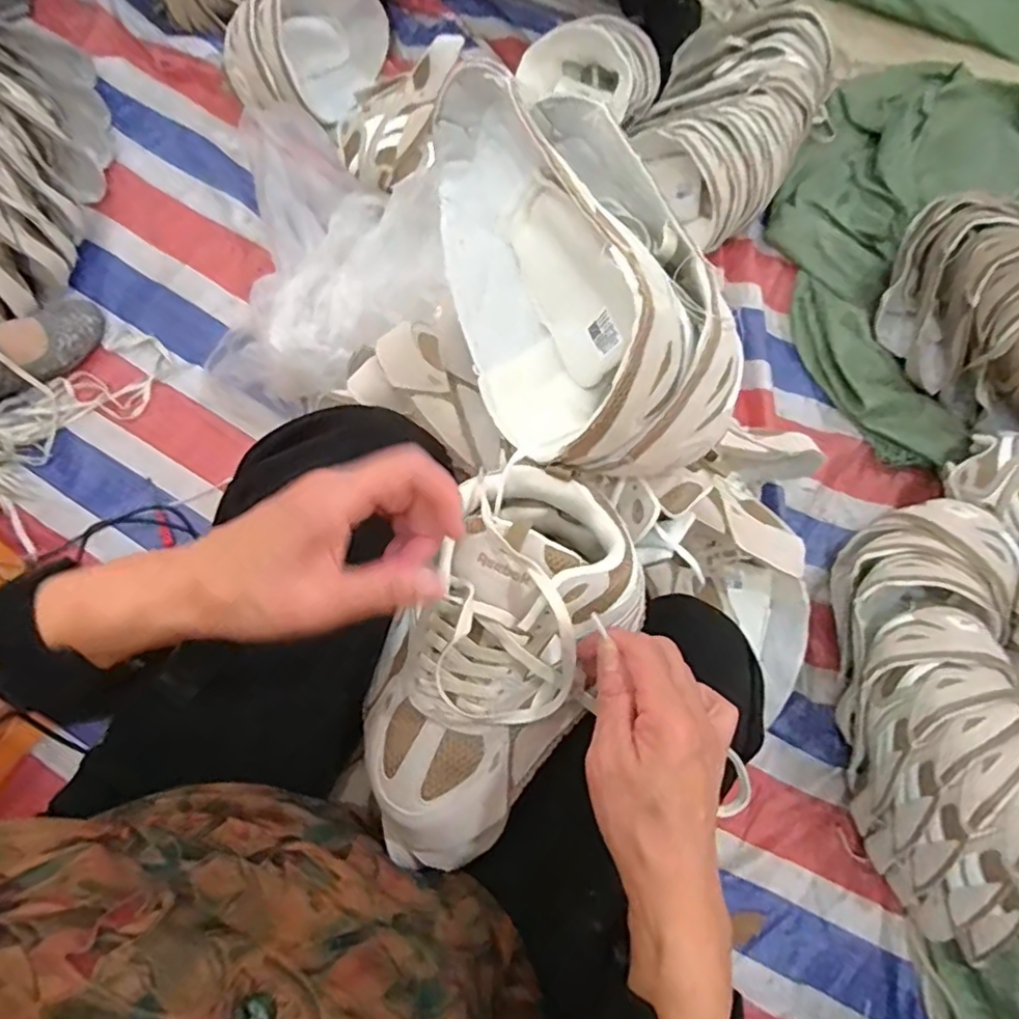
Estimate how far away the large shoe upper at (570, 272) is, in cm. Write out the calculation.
Endpoints: (494, 62), (619, 473)
Real span ~ 26.4 cm
Apparent span = sqrt((619 - 494)**2 + (473 - 62)**2) = 430 px
Focal length ~ 630 px
Distance from the camera = focal length * real span / apparent span = 630 * 26.4 / 430 = 38.7 cm
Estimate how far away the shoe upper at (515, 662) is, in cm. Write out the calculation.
Endpoints: (587, 486), (398, 864)
Real span ~ 26.1 cm
Apparent span = sqrt((587 - 398)**2 + (864 - 486)**2) = 423 px
Distance from the camera = focal length * real span / apparent span = 630 * 26.1 / 423 = 38.9 cm
